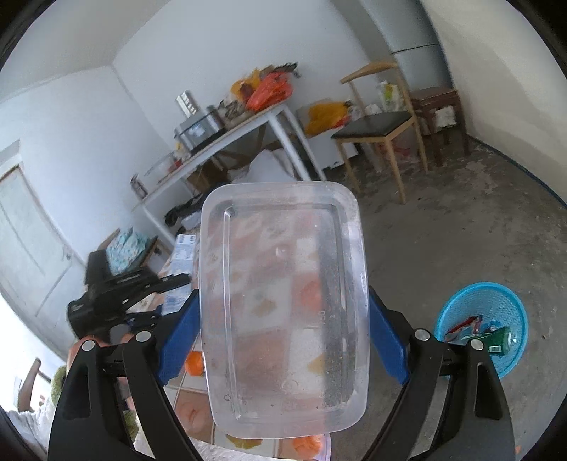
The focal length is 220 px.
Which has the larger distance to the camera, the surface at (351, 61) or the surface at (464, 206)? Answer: surface at (351, 61)
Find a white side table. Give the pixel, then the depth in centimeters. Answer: (248, 128), 93 cm
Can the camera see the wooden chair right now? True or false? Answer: True.
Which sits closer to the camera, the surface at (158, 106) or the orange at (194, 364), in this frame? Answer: orange at (194, 364)
